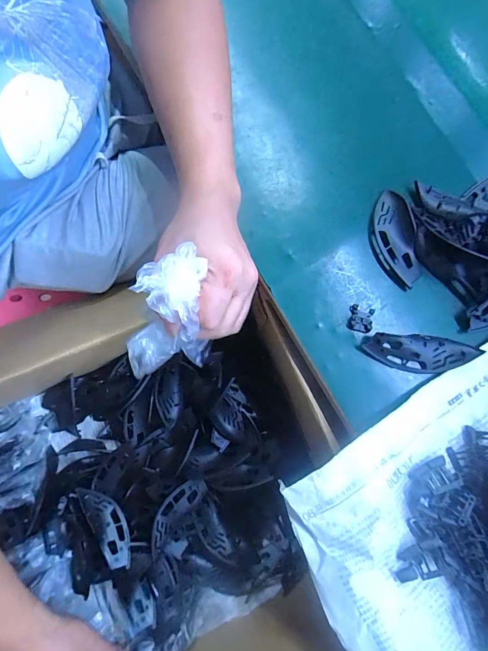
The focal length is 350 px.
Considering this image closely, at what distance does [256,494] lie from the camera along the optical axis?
442 millimetres

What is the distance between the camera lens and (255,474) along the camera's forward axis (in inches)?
17.45

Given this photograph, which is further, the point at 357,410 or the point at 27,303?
the point at 27,303

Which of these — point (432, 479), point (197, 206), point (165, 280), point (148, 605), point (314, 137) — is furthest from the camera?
point (148, 605)

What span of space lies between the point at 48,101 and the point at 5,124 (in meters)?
0.04

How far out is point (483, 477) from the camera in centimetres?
32.1

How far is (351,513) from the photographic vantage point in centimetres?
30.9

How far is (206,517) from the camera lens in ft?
1.44

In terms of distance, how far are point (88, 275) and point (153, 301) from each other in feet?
0.65

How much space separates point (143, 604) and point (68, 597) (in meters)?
0.09

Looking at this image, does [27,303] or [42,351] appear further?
[27,303]

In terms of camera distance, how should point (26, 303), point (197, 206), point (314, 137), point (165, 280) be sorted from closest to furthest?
point (165, 280) < point (197, 206) < point (314, 137) < point (26, 303)

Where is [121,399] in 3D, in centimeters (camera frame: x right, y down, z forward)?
(-16.1, 9.5, 46.6)

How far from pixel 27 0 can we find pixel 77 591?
1.853ft

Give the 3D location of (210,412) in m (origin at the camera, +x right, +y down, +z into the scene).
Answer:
(-0.042, 0.106, 0.444)

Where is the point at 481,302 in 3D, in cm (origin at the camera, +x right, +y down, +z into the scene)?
(23.3, -2.3, 34.8)

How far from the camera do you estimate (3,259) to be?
38.3cm

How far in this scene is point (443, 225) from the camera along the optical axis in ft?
1.13

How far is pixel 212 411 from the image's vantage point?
44.2cm

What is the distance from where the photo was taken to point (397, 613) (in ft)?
0.98

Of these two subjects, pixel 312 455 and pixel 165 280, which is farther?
pixel 312 455

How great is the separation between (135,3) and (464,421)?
0.50 meters

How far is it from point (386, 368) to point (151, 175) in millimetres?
336
